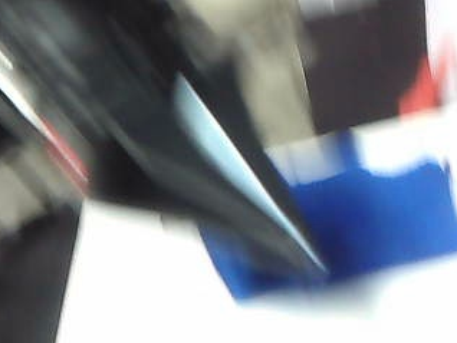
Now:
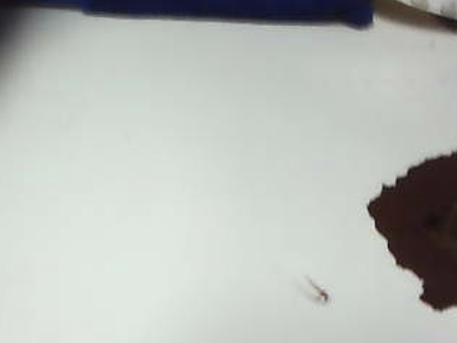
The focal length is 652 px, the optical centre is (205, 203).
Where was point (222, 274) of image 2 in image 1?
out of view
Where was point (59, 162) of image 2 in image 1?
out of view
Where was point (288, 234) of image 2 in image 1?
out of view
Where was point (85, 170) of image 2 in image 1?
out of view
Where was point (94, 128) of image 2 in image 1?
out of view
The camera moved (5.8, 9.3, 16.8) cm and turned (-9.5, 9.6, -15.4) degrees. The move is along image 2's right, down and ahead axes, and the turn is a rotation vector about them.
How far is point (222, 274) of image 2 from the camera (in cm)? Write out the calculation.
In image 1: out of view, so can't triangulate
Depth ≈ 20.0 cm
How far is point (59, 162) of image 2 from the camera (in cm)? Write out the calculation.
In image 1: out of view, so can't triangulate
Depth ≈ 23.0 cm
